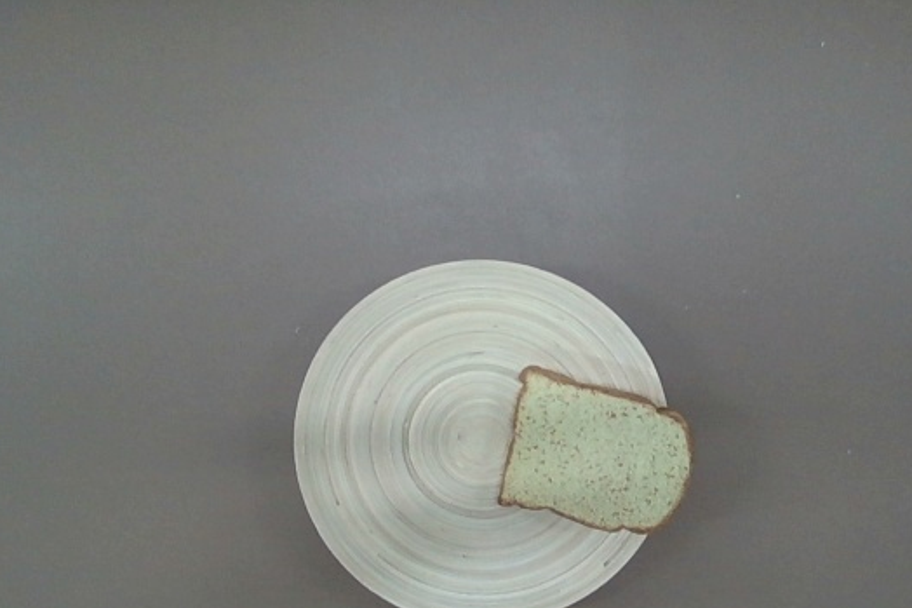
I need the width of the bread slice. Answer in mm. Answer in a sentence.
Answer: The width across the bread slice works out to 139 mm.
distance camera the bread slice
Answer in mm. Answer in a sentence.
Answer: The depth at the bread slice is 523 mm.
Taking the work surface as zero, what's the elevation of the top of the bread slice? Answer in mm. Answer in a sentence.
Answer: The top of the bread slice is 59 mm above the work surface.
